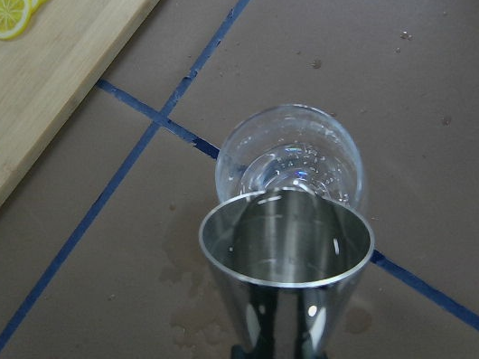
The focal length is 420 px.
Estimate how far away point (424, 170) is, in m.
0.362
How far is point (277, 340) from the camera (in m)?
0.174
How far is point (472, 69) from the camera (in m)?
0.379
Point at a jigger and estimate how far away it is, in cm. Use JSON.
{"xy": [287, 250], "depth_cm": 20.2}
